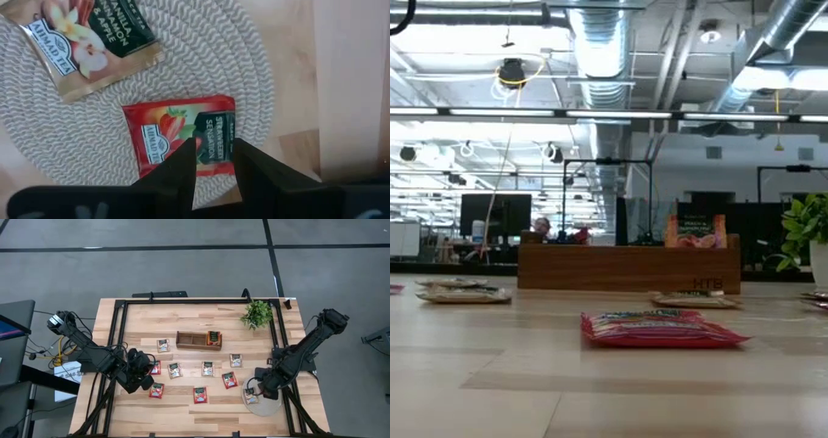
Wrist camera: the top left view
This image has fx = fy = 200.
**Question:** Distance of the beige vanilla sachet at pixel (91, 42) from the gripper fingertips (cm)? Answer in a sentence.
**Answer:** The Euclidean distance from the gripper fingertips to the beige vanilla sachet at pixel (91, 42) is 9.9 centimetres.

